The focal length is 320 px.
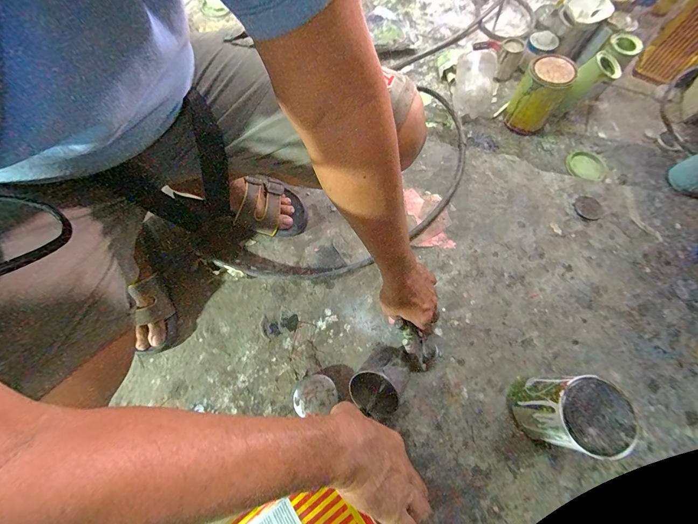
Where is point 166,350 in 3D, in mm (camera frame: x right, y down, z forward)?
(-328, 158, 565)

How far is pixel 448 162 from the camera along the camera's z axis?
2.363 ft

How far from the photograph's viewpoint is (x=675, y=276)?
0.638 meters

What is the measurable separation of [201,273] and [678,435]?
0.910 meters

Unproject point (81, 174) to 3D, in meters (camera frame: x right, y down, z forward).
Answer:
(-0.267, -0.088, 0.313)

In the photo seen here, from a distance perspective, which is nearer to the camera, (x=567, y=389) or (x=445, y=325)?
(x=567, y=389)

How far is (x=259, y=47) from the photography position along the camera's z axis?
23.2 cm

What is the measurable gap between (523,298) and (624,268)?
22.9cm

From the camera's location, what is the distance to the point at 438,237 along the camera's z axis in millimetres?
655

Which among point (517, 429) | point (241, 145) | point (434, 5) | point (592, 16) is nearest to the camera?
point (241, 145)

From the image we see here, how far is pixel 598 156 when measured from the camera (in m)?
0.785

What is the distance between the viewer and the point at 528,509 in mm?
511

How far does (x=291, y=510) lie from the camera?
32.6 cm

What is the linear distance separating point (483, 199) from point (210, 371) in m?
0.651

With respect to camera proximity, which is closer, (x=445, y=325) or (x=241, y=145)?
(x=241, y=145)

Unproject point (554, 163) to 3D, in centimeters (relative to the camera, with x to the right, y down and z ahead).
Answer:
(50.5, -24.3, 77.6)

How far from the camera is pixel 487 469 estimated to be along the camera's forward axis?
20.75 inches

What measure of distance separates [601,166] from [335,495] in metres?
0.910

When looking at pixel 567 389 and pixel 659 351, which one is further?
pixel 659 351

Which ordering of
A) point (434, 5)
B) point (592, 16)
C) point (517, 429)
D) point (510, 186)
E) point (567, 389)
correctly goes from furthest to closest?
1. point (434, 5)
2. point (592, 16)
3. point (510, 186)
4. point (517, 429)
5. point (567, 389)

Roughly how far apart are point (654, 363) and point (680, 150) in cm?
56.1

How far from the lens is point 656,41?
0.828 metres

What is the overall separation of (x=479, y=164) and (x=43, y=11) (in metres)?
0.720
